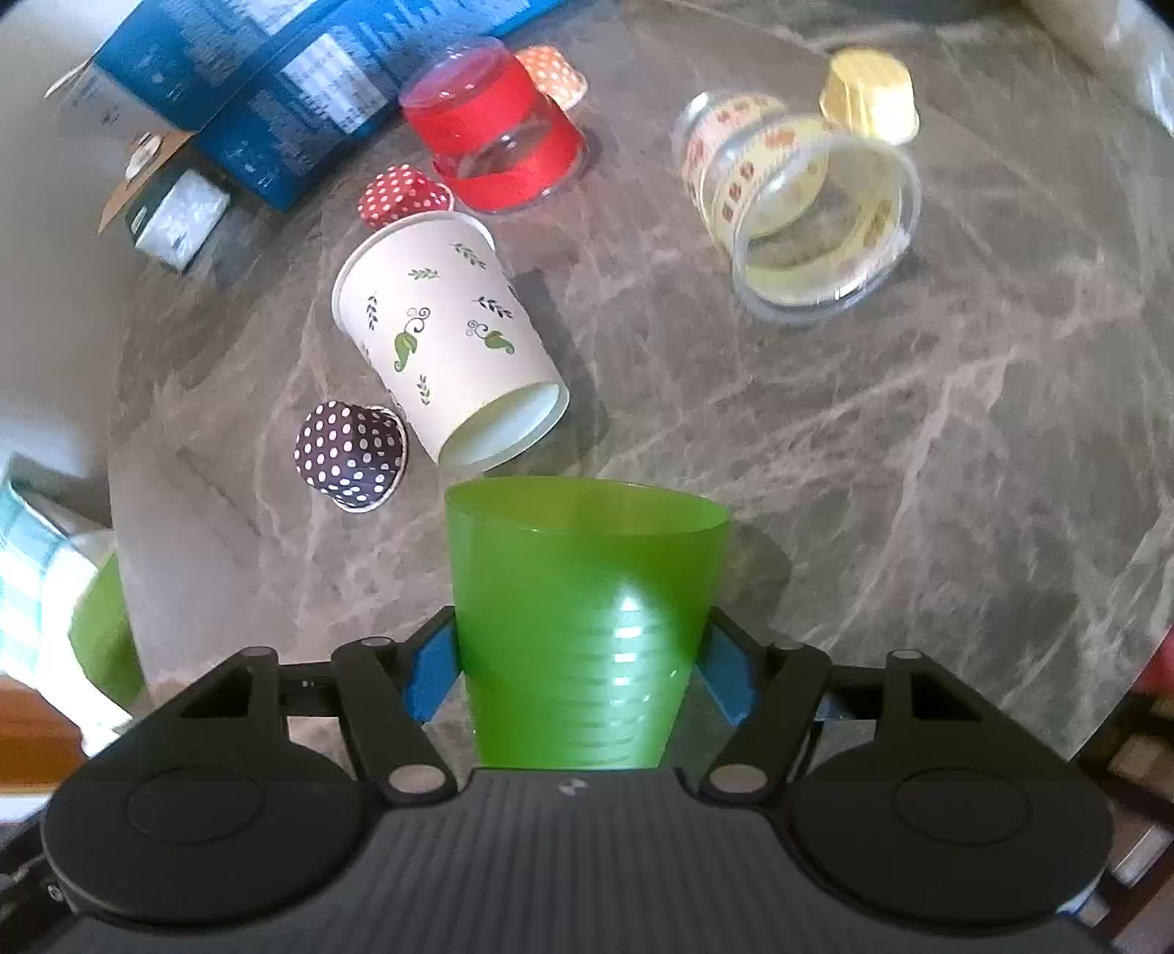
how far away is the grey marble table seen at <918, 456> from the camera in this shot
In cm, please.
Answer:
16.0 cm
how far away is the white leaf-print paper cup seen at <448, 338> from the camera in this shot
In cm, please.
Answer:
16.4 cm
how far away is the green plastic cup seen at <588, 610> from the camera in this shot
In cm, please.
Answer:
9.7 cm
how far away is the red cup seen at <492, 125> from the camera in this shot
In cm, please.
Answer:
19.7 cm
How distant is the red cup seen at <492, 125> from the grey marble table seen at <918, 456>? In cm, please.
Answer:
21.2 cm
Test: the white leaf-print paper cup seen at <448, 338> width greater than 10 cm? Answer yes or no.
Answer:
No
